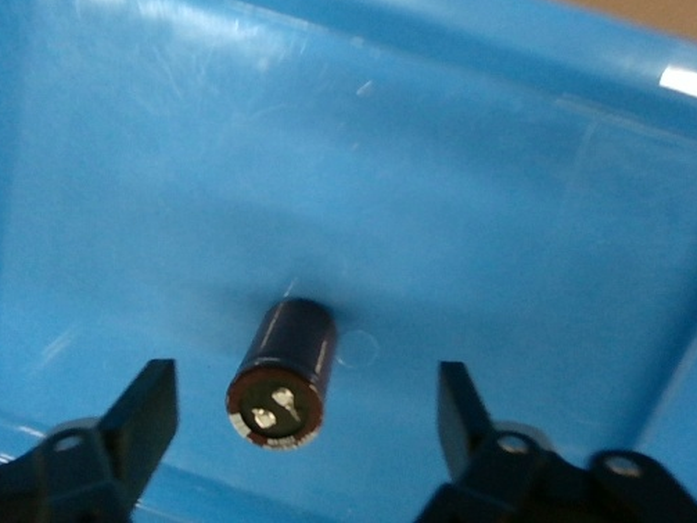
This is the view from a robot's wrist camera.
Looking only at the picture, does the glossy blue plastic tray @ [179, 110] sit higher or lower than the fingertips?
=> Higher
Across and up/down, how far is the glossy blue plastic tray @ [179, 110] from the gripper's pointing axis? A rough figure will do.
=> Left 46 mm, up 90 mm
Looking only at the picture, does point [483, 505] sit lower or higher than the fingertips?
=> Lower
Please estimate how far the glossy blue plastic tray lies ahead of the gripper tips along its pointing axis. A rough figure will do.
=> About 30 mm
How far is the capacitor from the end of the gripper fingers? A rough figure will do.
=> About 12 mm
